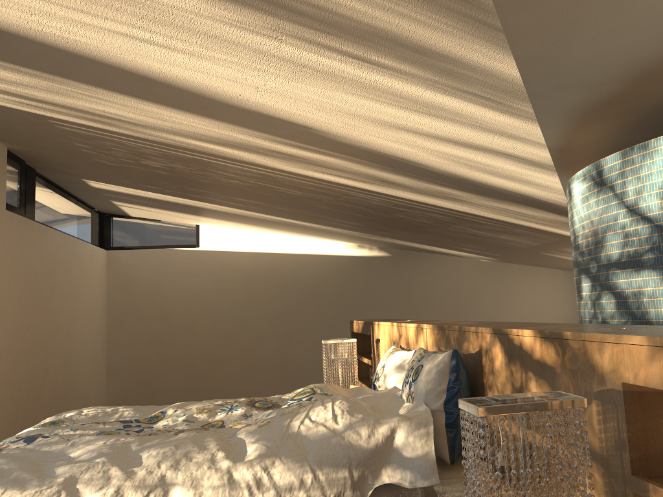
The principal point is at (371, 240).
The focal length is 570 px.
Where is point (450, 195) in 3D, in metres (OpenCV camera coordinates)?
(0.63, -0.35, 4.55)

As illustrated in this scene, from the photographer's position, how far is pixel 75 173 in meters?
5.17

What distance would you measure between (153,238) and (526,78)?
6064 mm

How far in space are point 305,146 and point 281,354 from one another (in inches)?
170

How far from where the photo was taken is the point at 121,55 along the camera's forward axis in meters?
2.60

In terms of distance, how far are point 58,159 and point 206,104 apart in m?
2.31

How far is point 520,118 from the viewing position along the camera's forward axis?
2.85 m

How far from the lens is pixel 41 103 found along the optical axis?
3368 millimetres

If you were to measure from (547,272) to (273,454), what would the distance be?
6830mm

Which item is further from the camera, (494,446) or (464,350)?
(464,350)

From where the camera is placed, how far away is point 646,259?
249 centimetres

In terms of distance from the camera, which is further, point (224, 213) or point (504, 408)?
point (224, 213)

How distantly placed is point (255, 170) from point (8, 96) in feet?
5.42

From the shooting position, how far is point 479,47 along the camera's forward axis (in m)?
2.20

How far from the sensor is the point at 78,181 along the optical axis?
5.50 metres

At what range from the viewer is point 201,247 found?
7.37 m

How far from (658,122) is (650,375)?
2172 millimetres

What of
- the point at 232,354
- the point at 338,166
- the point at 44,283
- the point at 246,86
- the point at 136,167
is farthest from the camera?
the point at 232,354

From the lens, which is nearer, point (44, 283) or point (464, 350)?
point (464, 350)

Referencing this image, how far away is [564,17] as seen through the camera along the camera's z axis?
6.60 ft

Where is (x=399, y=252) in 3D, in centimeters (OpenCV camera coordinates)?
(39, 17, 782)

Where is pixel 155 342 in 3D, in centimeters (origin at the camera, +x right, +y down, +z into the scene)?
(-269, 127, 712)

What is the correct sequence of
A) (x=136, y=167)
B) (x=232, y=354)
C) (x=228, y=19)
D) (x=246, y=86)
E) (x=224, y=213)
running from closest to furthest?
(x=228, y=19), (x=246, y=86), (x=136, y=167), (x=224, y=213), (x=232, y=354)
